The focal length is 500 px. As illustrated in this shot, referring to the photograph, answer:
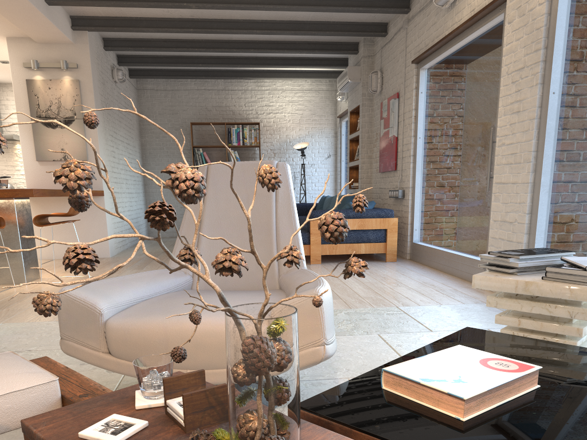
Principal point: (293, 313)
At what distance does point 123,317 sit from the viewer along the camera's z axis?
71.0 inches

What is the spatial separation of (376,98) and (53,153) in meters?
4.59

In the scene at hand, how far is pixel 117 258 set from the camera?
22.9 ft

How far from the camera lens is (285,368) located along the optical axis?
77 centimetres

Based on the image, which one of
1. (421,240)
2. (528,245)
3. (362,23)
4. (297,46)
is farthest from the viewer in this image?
(297,46)

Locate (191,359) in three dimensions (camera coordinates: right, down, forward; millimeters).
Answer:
(-357, 162, 1742)

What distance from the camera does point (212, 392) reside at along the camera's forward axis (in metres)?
1.00

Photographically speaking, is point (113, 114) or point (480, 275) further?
point (113, 114)

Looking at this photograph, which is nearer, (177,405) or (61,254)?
(177,405)

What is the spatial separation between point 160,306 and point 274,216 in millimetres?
715

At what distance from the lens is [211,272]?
7.73 ft

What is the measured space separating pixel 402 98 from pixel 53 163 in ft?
15.2

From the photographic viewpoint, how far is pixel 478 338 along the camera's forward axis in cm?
173

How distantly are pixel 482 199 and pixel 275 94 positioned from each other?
6.65 meters

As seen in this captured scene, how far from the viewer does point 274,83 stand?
32.4 ft

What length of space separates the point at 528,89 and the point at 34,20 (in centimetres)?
521

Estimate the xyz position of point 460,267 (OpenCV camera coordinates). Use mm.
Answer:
(1640, -445, 4905)

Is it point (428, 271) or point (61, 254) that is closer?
point (428, 271)

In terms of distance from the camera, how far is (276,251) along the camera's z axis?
2.30 metres

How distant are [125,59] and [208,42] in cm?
164

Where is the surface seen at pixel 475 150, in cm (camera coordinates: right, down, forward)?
(169, -151, 464)

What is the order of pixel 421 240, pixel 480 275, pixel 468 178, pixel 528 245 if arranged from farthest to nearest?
pixel 421 240 → pixel 468 178 → pixel 528 245 → pixel 480 275

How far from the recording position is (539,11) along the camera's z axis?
3451mm
